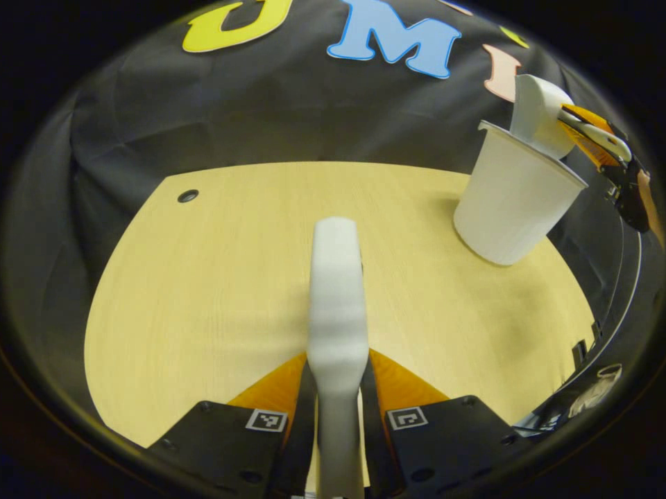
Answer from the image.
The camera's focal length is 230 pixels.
(1) what is distance of the bin at (515, 197) to the camera
Roughly is fine.
Solution: 10 in.
(2) Between the bin at (515, 197) and the wooden desktop at (224, 278), how far is it? Roughly is fine.
Solution: 19 in.
(3) How distant is the black cloth wall at (279, 111) from the spot at pixel (196, 340)? Roughly is fine.
Solution: 23 in.
(4) Quick one: the black cloth wall at (279, 111) or the wooden desktop at (224, 278), which is farther out from the camera?
Solution: The black cloth wall.
(5) Given the spot at pixel (206, 170) and the small broom at (336, 290), return the one closer to the camera.
Solution: The small broom at (336, 290).
